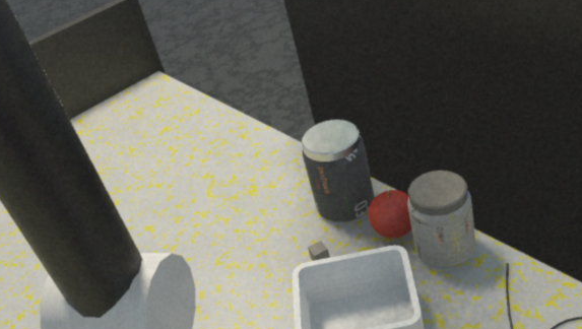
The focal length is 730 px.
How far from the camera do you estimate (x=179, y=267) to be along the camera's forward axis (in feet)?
2.36

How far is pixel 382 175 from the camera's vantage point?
175.5cm

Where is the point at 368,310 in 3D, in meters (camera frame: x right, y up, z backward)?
(0.092, -0.174, -0.873)

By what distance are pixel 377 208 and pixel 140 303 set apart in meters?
0.38

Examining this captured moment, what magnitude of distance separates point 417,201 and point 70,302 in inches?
15.79

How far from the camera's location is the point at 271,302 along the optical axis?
0.93 meters

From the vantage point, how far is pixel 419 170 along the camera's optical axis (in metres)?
1.62

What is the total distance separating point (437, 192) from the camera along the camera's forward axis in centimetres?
86.2

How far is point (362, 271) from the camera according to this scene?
2.863ft

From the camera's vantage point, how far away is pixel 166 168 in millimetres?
1220

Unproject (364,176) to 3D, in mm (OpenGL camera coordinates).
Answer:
(99, -16, -980)

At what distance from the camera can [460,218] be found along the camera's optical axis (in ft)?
2.80

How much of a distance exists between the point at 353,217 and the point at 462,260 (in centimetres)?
17.2
